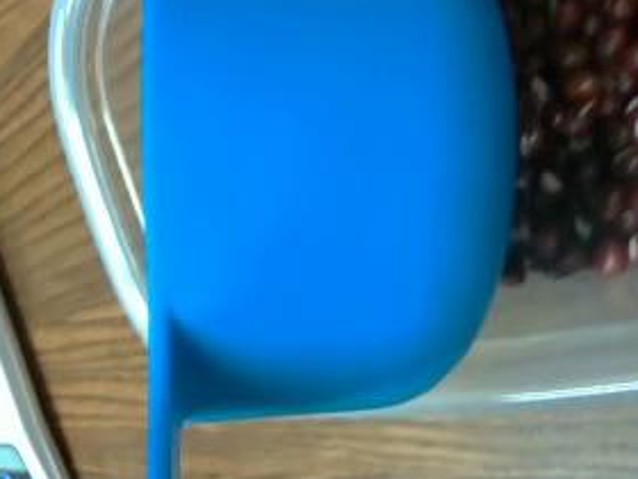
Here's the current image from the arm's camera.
(1) If you measured straight from pixel (30, 199) to pixel (614, 60) with a ruler, what would you get, in cm? Number only.
Solution: 22.7
(2) Compare the depth of pixel (566, 58) and pixel (112, 468); which is closer to the camera?
Solution: pixel (566, 58)
(3) How far is pixel (124, 181) to pixel (112, 468), in cm? Number only.
Solution: 18.8
(4) Depth reading at pixel (377, 425), in cm? Number only.
Solution: 23.7
(5) distance from camera to pixel (124, 181), in cm? Number only.
Solution: 17.4
(6) Say the depth of pixel (625, 363). Report lengths in cm. Number only.
Solution: 12.4
(7) Tell me the distance from the camera to pixel (30, 199). Report lengths in cm. Number only.
Solution: 29.6
(8) Estimate the camera's range to pixel (614, 60). Report lengths in cm. Number only.
Solution: 15.2
